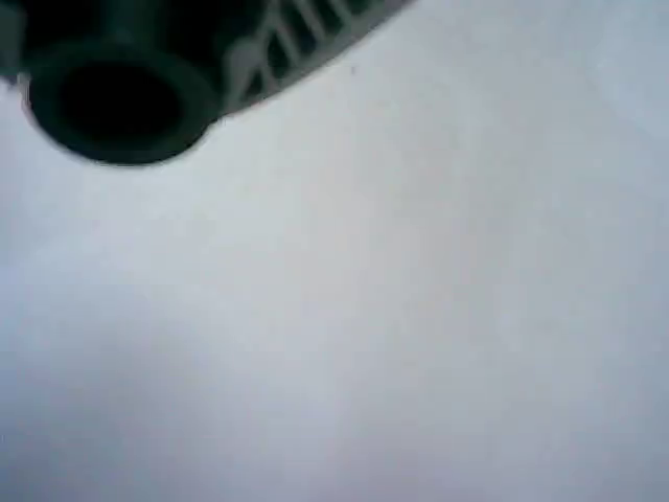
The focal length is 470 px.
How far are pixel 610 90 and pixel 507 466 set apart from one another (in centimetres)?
17.3

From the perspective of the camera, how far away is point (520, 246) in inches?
6.65

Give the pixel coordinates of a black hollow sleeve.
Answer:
[110, 99]

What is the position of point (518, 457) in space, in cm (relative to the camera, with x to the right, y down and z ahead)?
(8.2, 9.7, 22.3)

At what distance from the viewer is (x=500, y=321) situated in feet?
0.609

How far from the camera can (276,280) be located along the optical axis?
18.0cm

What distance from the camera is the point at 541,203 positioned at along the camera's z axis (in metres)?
0.161

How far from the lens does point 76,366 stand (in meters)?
0.205

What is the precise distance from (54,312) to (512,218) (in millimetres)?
181

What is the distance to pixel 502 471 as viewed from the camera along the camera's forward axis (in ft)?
0.749

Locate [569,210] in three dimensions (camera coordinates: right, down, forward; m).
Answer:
(0.076, -0.014, 0.162)

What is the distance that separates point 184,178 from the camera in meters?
0.161

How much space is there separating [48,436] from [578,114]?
26.6 centimetres

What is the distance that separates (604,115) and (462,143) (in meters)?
0.043

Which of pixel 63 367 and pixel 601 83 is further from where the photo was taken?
pixel 63 367

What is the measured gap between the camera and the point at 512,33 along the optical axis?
13.6cm
